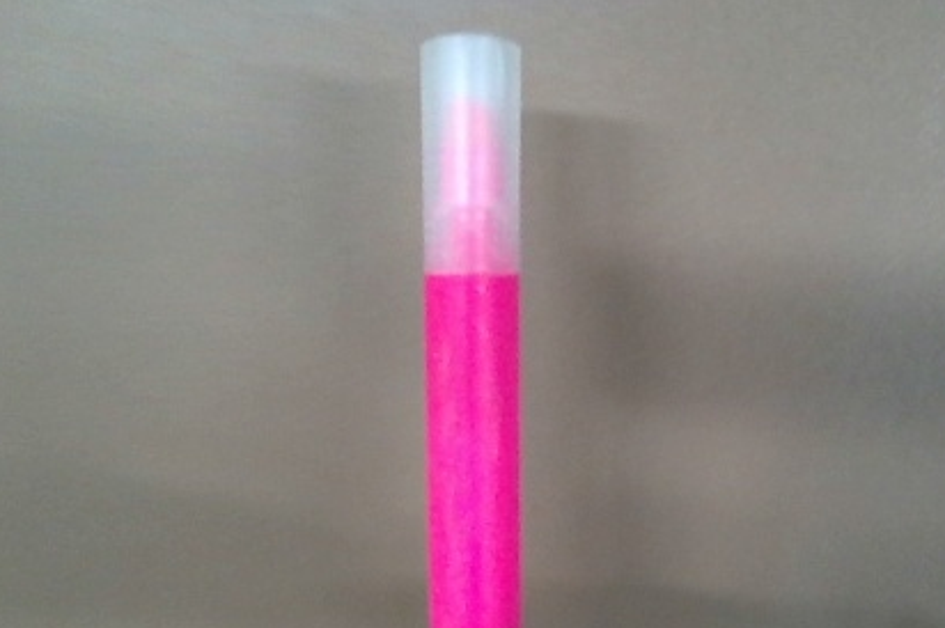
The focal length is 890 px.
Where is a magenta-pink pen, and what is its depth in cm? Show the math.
Pixel: (471, 69)
Endpoints: (430, 438), (519, 438)
Span in pixels = 519 - 430 = 89 px
Real span ≈ 1.4 cm
Depth = focal length * real span / span in pixels = 890 * 1.4 / 89 = 14.0 cm
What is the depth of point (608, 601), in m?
0.21
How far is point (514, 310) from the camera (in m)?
0.14
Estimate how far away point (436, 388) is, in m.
0.14
